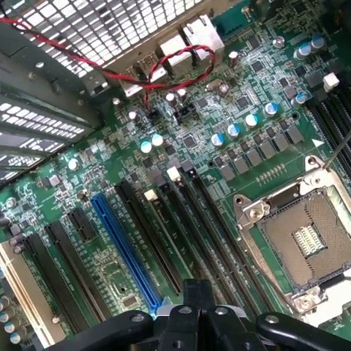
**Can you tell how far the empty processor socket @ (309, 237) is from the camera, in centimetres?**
Around 20.0 centimetres.

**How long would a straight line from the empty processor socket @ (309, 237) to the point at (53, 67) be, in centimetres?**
Around 19.4 centimetres.

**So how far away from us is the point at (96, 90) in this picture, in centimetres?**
Around 18.7 centimetres.

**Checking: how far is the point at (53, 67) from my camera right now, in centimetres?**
Around 15.1 centimetres.

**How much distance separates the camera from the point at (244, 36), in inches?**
Around 8.0 inches.

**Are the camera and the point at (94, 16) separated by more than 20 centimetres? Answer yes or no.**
No.

